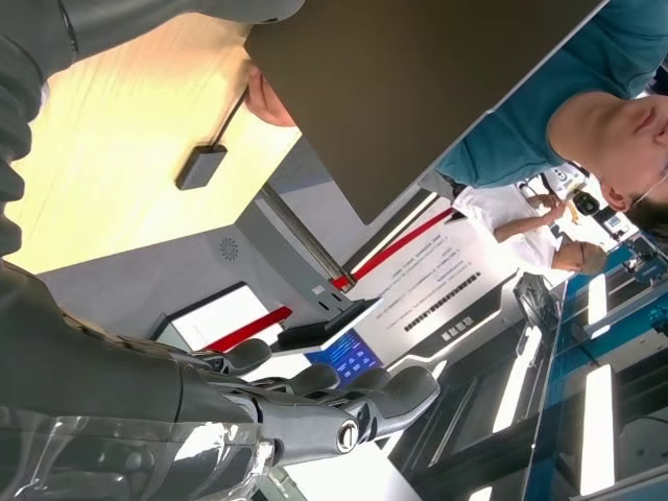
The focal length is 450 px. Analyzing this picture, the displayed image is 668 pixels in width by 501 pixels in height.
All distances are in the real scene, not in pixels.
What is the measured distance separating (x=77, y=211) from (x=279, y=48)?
302 millimetres

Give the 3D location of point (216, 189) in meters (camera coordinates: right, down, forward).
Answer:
(-0.188, -0.097, 0.719)

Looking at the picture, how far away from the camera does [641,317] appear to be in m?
3.713

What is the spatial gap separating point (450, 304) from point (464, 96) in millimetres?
6359

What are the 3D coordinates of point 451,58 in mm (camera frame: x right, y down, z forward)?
(89, -145, 344)

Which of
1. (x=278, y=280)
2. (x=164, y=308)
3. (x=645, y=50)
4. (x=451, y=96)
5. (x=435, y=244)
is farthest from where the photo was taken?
(x=435, y=244)

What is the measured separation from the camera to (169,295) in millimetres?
3177

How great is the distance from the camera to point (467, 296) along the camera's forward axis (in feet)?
20.857

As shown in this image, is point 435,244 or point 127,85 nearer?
point 127,85

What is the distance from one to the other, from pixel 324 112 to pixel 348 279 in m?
1.835

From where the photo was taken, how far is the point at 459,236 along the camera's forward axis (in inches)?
250.80

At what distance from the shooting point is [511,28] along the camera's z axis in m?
0.318

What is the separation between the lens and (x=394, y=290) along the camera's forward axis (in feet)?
22.027

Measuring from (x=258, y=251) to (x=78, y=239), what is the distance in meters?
1.155

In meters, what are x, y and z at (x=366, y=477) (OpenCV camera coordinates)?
(0.255, 1.775, 3.492)

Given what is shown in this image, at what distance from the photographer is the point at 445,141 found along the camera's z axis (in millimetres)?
345

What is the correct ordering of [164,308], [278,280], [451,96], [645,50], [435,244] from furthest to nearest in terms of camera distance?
[435,244]
[164,308]
[278,280]
[645,50]
[451,96]

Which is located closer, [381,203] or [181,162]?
[381,203]

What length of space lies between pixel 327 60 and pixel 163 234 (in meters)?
0.431

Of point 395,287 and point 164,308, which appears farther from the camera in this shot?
point 395,287

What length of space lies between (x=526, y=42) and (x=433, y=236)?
6288 millimetres

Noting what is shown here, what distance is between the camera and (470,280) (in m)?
6.359

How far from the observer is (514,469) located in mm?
3375
